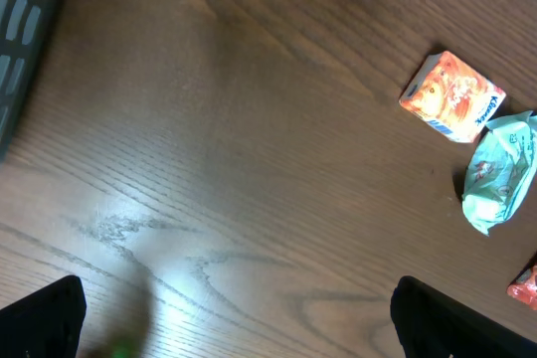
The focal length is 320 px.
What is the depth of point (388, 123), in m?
0.31
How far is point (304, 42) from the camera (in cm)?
28.3
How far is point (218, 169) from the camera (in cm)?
30.0
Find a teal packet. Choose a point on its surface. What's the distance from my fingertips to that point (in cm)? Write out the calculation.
Where the fingertips would meet: at (233, 293), depth: about 9.5 cm
Teal packet: at (507, 157), depth: about 30.5 cm
Ahead = object depth - fingertip depth = 30.5 - 9.5 = 21.0 cm
Right of the fingertips: about 25.9 cm
Down from the fingertips: about -5.5 cm
Distance = sqrt(ahead^2 + right^2 + down^2) = sqrt(21.0^2 + 25.9^2 + (-5.5)^2) = 33.8 cm
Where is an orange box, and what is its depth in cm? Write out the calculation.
Position in the image: (451, 97)
Edge pixels: (417, 73), (486, 121)
Size in pixels = sqrt((486 - 417)^2 + (121 - 73)^2) = 84 px
Real size: about 7.4 cm
Depth = focal length * real size / size in pixels = 320 * 7.4 / 84 = 28.2 cm
